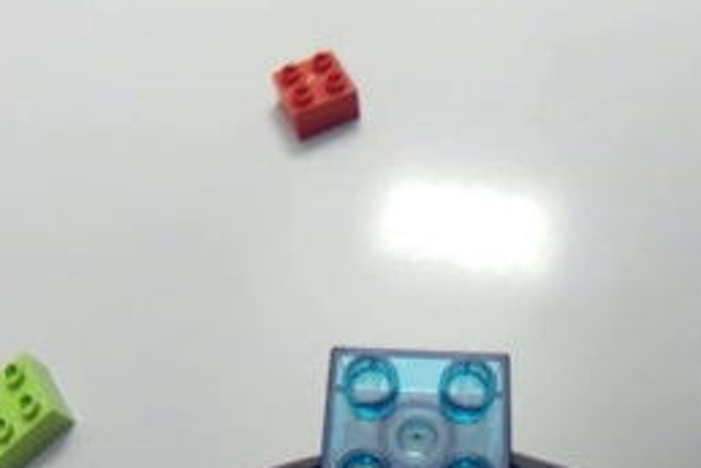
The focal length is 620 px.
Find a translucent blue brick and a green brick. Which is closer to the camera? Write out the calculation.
Translucent blue brick: pixel (417, 420), depth ≈ 10.0 cm
Green brick: pixel (12, 417), depth ≈ 20.5 cm
Depths: 10.0 < 20.5
Closer to the camera: translucent blue brick
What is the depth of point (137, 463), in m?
0.22
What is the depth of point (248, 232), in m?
0.26
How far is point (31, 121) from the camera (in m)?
0.29
